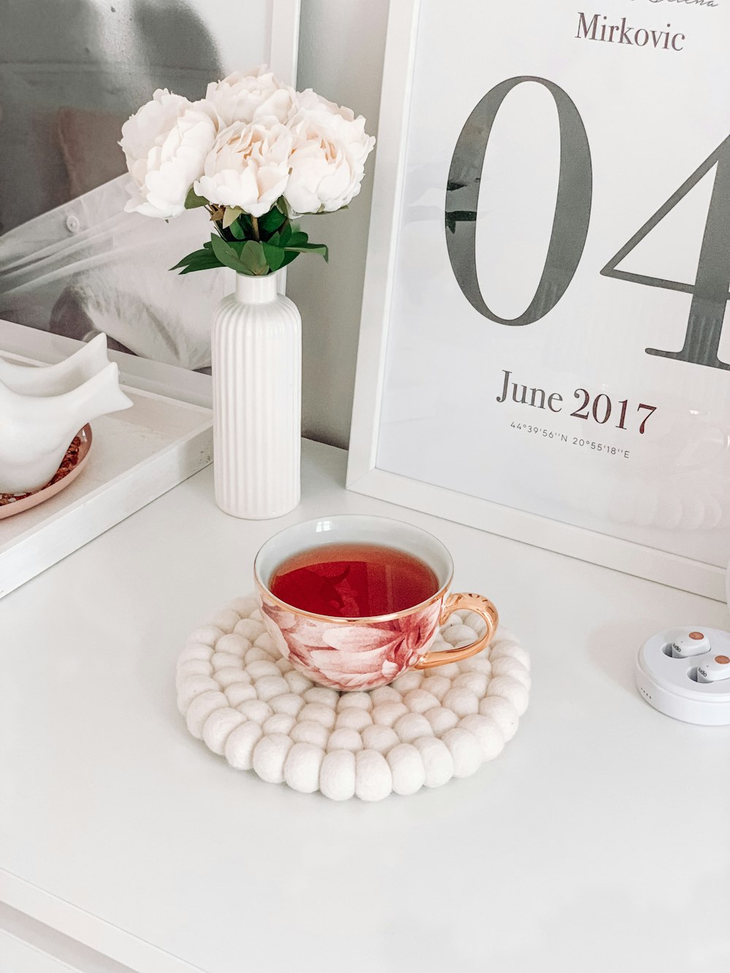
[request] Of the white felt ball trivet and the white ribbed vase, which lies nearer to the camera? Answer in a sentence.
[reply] The white felt ball trivet sits closer.
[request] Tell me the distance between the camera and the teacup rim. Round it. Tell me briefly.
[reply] Around 0.88 m.
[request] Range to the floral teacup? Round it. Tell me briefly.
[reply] About 0.86 m from the camera.
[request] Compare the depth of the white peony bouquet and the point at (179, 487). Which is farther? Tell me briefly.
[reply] Farther: the point at (179, 487)
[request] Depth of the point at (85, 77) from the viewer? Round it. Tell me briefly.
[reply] 1.23 m.
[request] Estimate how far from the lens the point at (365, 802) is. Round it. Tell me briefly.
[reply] Looks like 0.85 m.
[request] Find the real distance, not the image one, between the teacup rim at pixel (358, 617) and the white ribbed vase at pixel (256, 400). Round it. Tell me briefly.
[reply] Just about 0.25 m.
